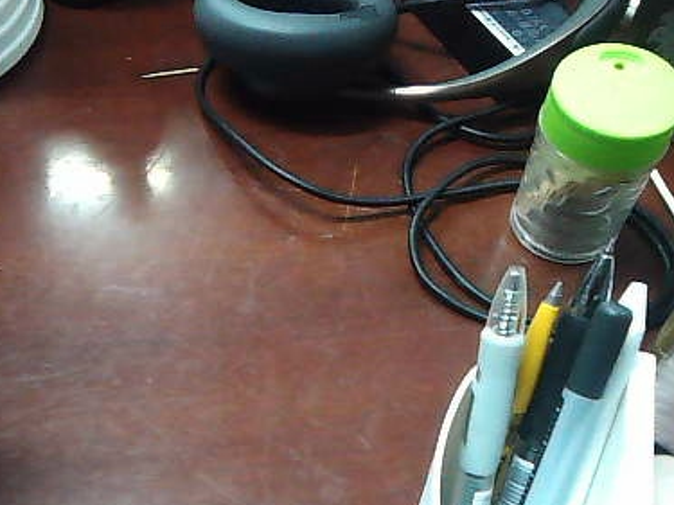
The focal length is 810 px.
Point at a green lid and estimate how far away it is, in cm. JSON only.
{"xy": [617, 99], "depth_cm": 31.1}
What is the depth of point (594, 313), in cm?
20.8
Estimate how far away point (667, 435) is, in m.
0.301
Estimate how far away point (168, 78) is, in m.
0.439
